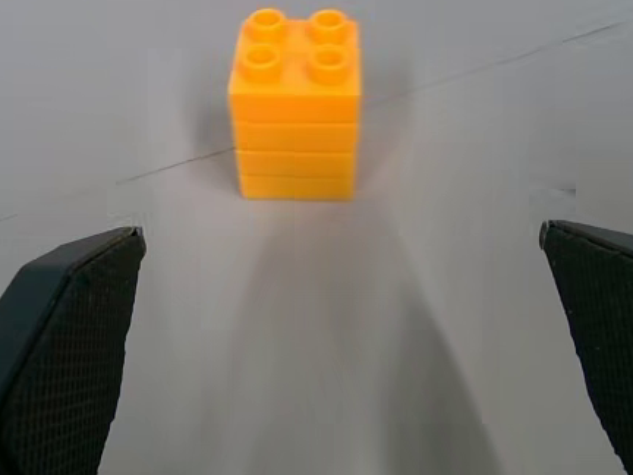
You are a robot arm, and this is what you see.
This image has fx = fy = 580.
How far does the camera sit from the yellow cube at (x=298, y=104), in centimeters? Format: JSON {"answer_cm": 13.9}
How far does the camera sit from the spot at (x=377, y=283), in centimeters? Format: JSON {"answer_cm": 15.4}
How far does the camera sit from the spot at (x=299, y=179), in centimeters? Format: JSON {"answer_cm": 16.2}
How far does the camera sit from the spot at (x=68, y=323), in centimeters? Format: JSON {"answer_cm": 6.7}
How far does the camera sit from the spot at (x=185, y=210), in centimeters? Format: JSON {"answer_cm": 17.1}
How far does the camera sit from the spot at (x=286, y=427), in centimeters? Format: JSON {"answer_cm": 13.0}
